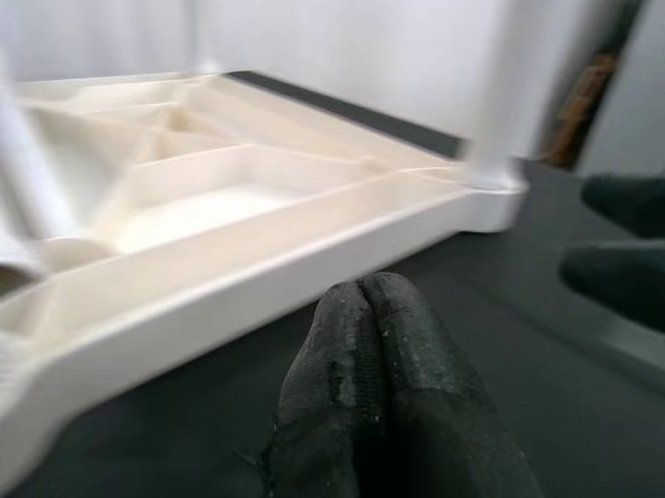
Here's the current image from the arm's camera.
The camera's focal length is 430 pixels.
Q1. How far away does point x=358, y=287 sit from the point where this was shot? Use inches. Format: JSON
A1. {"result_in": 3.5}

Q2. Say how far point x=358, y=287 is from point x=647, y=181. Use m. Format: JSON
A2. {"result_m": 0.168}

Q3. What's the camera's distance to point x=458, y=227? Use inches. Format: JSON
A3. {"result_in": 11.2}

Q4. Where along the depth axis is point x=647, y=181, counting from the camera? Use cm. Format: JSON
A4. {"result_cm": 18.5}

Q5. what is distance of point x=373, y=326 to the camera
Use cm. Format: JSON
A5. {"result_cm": 7.4}

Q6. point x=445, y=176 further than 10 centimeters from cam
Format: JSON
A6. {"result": true}

